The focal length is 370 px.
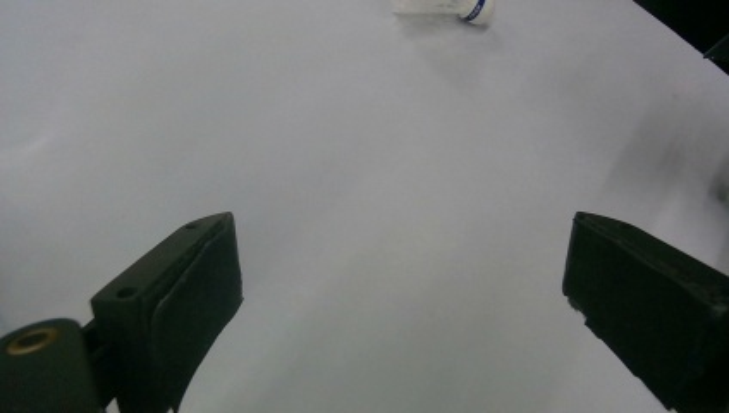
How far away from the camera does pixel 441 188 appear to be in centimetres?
24.8

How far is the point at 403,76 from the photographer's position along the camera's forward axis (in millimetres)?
279

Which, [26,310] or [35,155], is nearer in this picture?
[26,310]

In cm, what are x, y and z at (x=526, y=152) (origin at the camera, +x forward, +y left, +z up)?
(27.6, -12.0, 4.1)

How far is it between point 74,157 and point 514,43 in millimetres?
332

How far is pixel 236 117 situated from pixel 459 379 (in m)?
0.20

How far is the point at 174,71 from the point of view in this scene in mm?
239

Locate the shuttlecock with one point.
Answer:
(442, 7)

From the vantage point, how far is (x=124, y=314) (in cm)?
6.0

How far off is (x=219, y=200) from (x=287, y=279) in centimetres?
6.0

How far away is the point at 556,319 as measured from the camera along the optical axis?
0.754ft

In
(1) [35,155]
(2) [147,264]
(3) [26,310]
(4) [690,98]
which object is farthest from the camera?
(4) [690,98]

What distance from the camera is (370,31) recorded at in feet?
0.95

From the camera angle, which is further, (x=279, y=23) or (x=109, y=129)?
(x=279, y=23)

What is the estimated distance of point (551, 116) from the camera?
296 millimetres

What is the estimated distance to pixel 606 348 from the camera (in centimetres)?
23.0

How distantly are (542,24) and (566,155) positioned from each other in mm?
138

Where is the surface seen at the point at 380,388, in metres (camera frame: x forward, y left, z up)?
(0.194, -0.008, -0.094)
